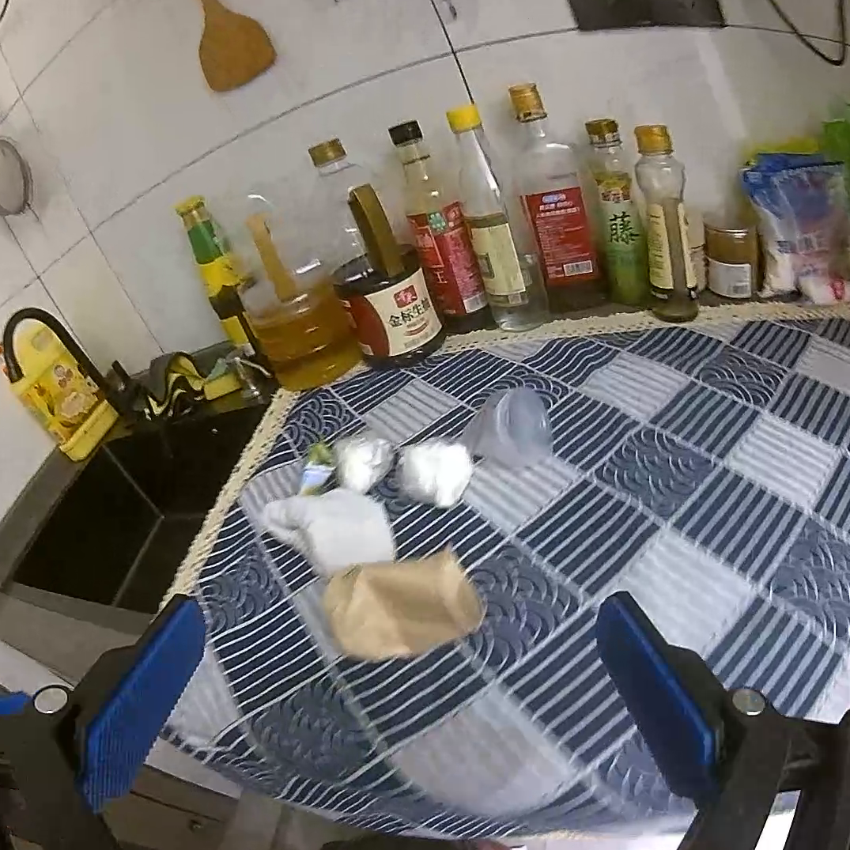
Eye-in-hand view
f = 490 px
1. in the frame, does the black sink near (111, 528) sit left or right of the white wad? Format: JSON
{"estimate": "left"}
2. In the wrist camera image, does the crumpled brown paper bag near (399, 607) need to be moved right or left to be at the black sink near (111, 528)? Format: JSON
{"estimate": "left"}
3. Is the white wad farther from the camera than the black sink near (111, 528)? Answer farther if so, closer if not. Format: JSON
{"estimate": "closer"}
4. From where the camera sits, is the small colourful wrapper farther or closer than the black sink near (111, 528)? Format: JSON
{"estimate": "closer"}
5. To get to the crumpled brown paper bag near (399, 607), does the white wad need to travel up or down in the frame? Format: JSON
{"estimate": "down"}
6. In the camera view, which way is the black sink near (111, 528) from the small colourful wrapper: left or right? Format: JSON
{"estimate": "left"}
